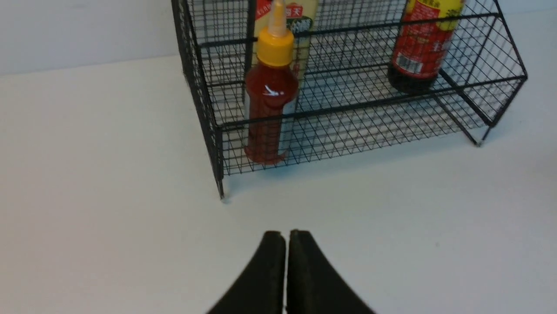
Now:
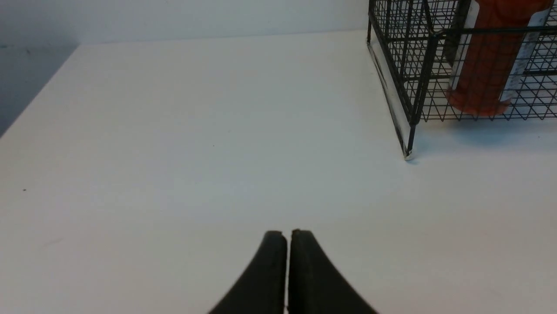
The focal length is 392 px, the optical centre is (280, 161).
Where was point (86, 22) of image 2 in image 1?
out of view
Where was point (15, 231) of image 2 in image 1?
out of view
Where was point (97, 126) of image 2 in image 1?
out of view
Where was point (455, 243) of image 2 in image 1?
hidden
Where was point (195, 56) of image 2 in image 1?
[7, 100]
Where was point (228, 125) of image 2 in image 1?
[54, 190]
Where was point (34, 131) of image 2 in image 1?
out of view
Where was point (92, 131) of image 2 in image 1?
out of view
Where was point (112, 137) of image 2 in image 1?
out of view
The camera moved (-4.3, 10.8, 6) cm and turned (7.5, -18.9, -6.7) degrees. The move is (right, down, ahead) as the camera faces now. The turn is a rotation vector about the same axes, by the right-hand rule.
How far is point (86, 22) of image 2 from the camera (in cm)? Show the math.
Match in image 1: out of view, so can't triangulate
Estimated depth ≈ 55.7 cm
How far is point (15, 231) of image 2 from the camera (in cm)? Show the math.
Match in image 1: out of view, so can't triangulate
Estimated depth ≈ 30.9 cm
